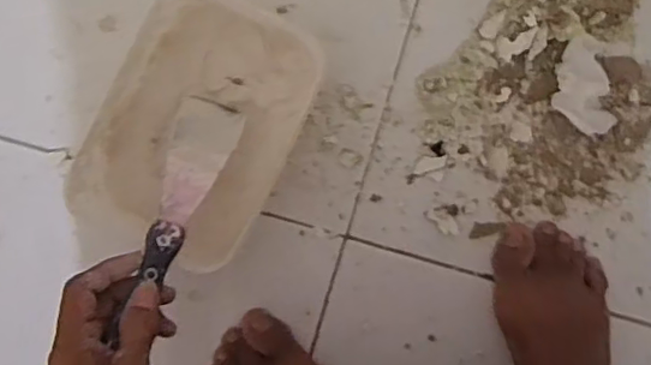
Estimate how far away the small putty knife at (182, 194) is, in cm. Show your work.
Opposite edges: (217, 100), (110, 347)
Real size across the view ≈ 19.9 cm
Apparent size = √((217 - 110)² + (347 - 100)²) = 269 px
Focal length ≈ 690 px
Distance from the camera = focal length × real size / apparent size = 690 × 19.9 / 269 = 51.0 cm
